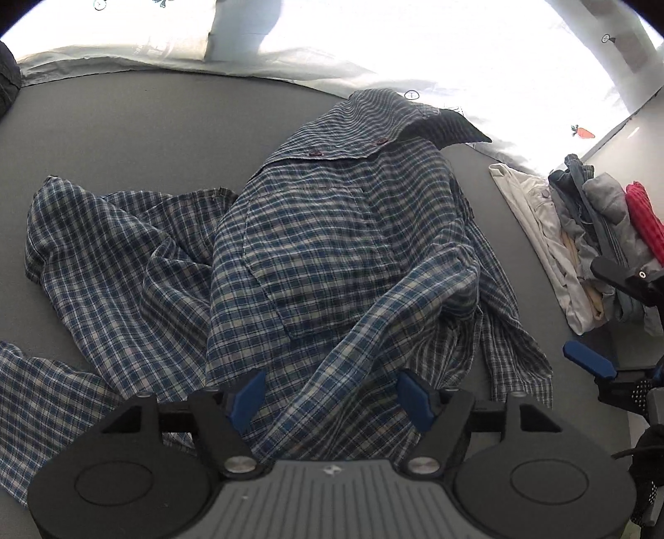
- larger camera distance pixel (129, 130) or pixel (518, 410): pixel (129, 130)
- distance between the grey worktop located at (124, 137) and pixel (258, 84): 0.225 m
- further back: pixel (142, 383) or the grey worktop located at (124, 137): the grey worktop located at (124, 137)
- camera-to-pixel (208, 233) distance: 0.234 m
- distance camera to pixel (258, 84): 0.381 m
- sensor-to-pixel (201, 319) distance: 0.190 m
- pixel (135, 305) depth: 0.194 m
